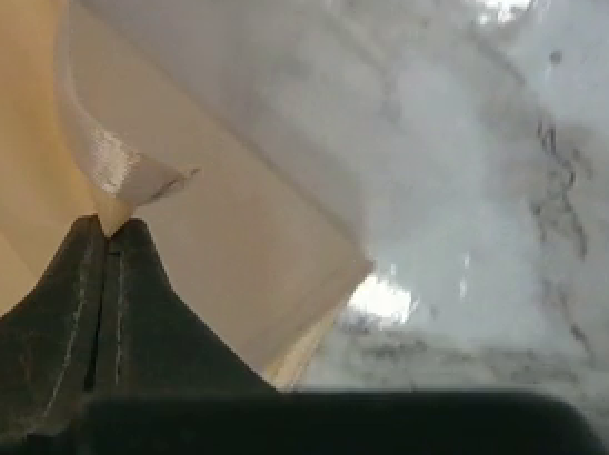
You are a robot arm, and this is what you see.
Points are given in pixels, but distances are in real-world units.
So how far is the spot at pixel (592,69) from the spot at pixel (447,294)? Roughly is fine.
About 3 in.
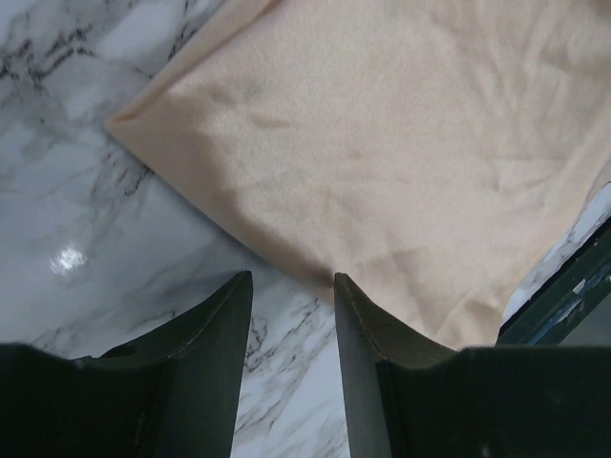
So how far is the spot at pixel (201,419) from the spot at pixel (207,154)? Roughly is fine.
About 3 in.
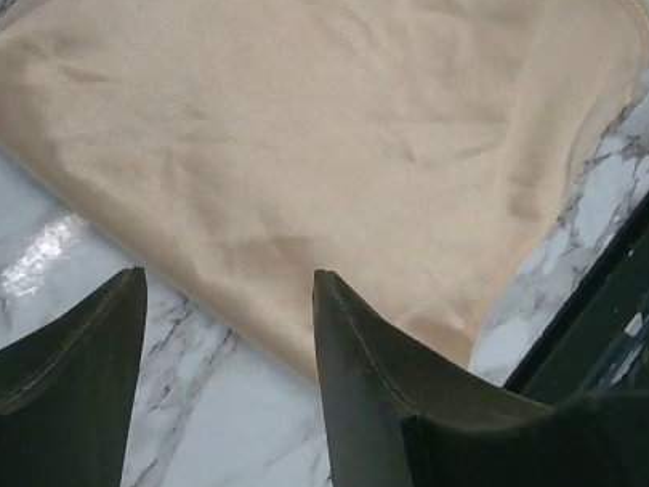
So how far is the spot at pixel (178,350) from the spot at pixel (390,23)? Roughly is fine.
About 6 in.
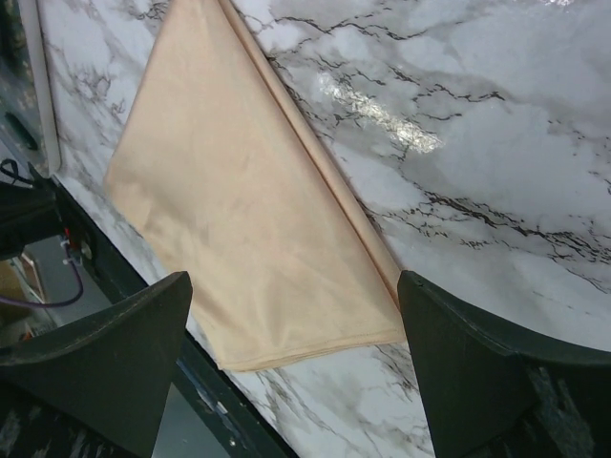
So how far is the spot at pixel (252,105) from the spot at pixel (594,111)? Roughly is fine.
About 7 in.
